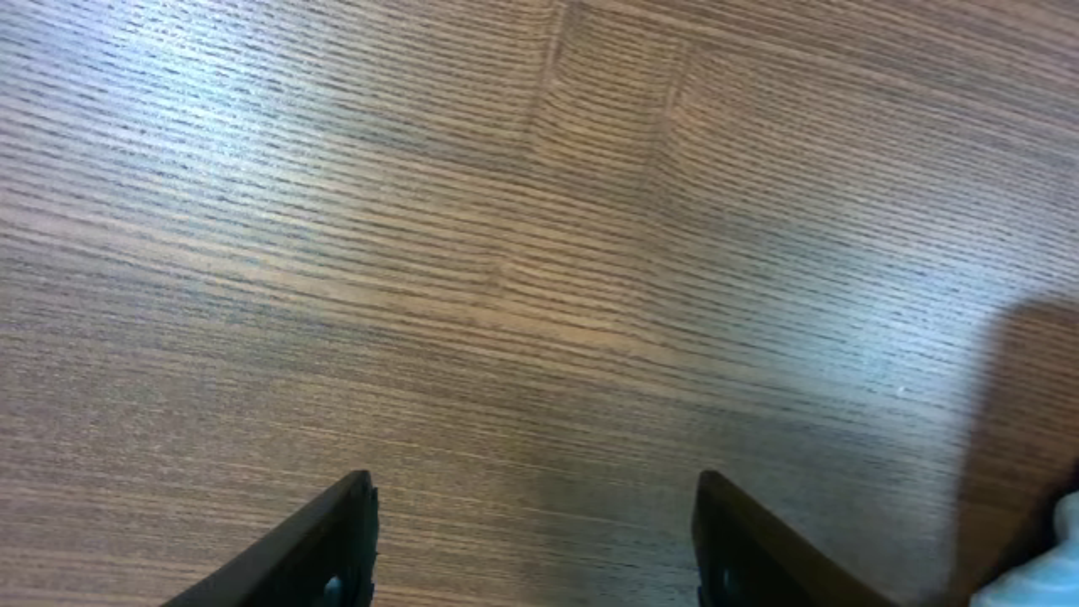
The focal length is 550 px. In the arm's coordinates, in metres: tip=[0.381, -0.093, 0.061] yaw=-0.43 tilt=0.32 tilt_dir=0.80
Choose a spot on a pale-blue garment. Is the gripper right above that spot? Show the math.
Pale-blue garment: pixel (1042, 575)
Where the gripper would land: (512, 378)
Error right in the image ≈ 0.187 m
Error up in the image ≈ -0.075 m
Image right, in the arm's axes = (cos(yaw), sin(yaw)) = (cos(-0.43), sin(-0.43)) = (0.909, -0.417)
Image up, in the arm's axes = (-sin(yaw), cos(yaw)) = (0.417, 0.909)
Move = error right × image right + error up × image up = 0.187 × (0.909, -0.417) + (-0.075) × (0.417, 0.909) = (0.139, -0.146) m
Target = tip + move = (0.381, -0.093) + (0.139, -0.146) = (0.520, -0.239) m
Distance to move = √(0.139² + (-0.146)²) = 0.202 m
Lined up (within 0.02 m)? 0.202 ≥ 0.02, so no
